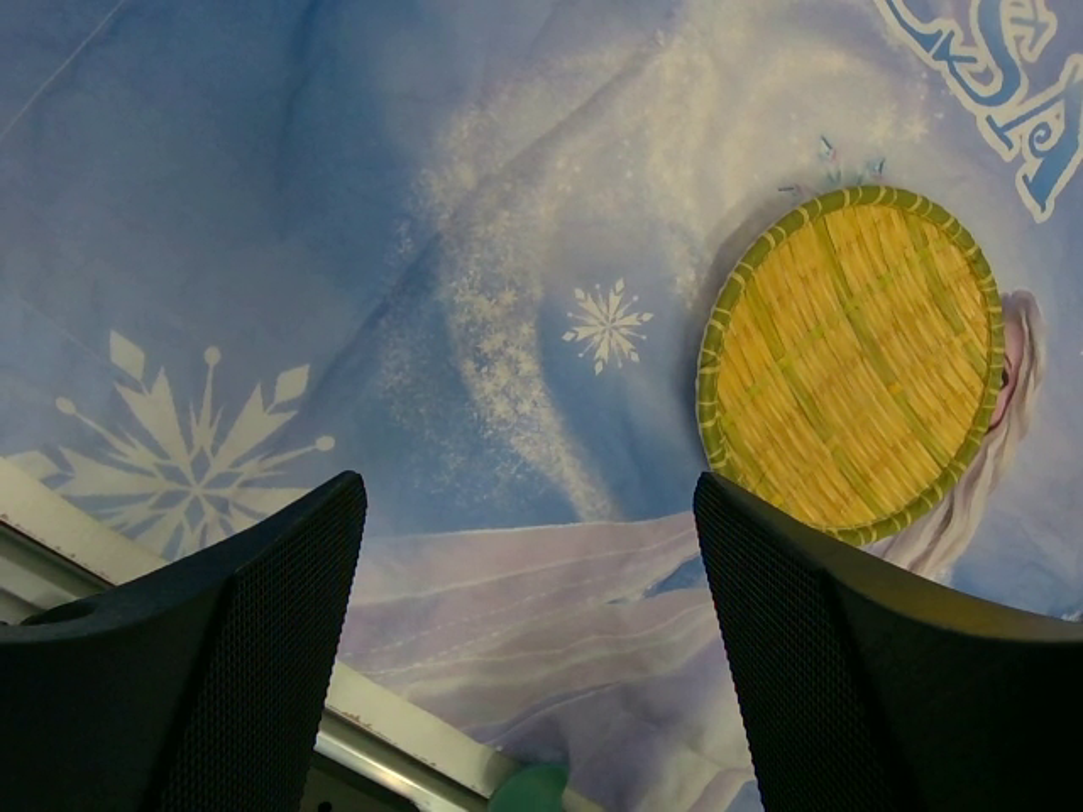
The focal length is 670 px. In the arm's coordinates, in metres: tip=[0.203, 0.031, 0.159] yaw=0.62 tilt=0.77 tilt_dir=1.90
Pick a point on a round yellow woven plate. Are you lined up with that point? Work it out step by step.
Round yellow woven plate: pixel (848, 384)
Where the gripper would land if it went straight down: (440, 403)
Offset right in the image ≈ 0.204 m
Offset up in the image ≈ 0.003 m
Image right, in the arm's axes = (cos(yaw), sin(yaw)) = (cos(0.62), sin(0.62)) = (0.814, 0.581)
Image up, in the arm's axes = (-sin(yaw), cos(yaw)) = (-0.581, 0.814)
Move = offset right × image right + offset up × image up = 0.204 × (0.814, 0.581) + 0.003 × (-0.581, 0.814) = (0.164, 0.121) m
Target = tip + move = (0.203, 0.031) + (0.164, 0.121) = (0.367, 0.152) m
Length of the move = √(0.164² + 0.121²) = 0.204 m
Lined up (within 0.02 m)? 0.204 ≥ 0.02, so no
